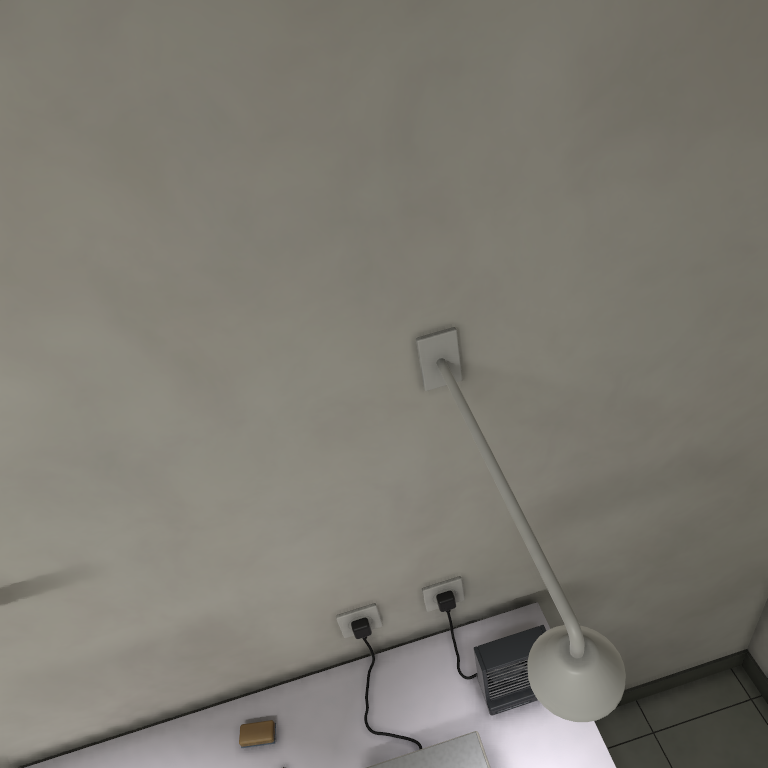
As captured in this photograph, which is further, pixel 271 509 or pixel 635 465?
pixel 635 465

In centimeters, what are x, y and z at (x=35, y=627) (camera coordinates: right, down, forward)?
(-59.5, 41.5, 118.2)

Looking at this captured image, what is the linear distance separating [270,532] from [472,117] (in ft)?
2.414

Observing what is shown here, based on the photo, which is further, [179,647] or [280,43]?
[179,647]

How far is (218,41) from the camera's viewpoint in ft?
2.248

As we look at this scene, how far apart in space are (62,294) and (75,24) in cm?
29.8

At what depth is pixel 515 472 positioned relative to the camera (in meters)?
1.235

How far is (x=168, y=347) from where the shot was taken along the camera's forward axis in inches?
35.21

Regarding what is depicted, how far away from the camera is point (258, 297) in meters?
0.880

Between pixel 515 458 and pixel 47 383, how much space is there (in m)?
0.747

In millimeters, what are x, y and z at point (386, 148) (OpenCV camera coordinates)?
(3, -271, 797)

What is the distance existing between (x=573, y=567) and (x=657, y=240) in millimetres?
789

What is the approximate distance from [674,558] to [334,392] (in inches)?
39.48

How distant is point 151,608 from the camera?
4.026 ft

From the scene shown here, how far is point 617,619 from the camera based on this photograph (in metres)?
1.702

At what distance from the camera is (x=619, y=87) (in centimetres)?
81.9

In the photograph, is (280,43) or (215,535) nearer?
(280,43)

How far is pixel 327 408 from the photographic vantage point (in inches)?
40.49

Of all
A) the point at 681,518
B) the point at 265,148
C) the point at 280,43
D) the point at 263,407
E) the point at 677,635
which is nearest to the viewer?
the point at 280,43

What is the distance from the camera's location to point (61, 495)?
1009 millimetres

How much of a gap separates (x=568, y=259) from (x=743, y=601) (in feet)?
4.336

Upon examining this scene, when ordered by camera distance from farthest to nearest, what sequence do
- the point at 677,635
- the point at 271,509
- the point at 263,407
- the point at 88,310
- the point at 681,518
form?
1. the point at 677,635
2. the point at 681,518
3. the point at 271,509
4. the point at 263,407
5. the point at 88,310

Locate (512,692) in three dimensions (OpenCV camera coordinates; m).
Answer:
(0.250, 0.600, 1.347)
